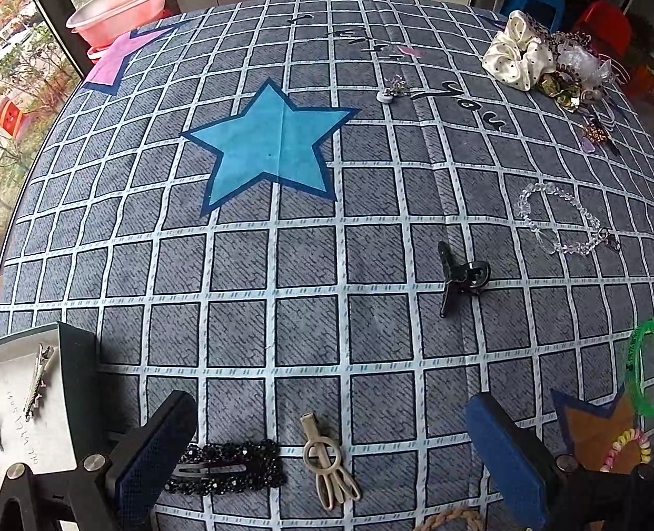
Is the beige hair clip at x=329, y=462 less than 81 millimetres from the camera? no
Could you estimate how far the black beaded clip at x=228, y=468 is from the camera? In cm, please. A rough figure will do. 14 centimetres
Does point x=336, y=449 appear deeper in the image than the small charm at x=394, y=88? no
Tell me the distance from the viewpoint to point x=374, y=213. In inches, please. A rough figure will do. 8 inches
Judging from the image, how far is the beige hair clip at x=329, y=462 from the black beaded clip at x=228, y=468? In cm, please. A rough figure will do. 6 centimetres
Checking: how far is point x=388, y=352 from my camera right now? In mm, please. 167 millimetres
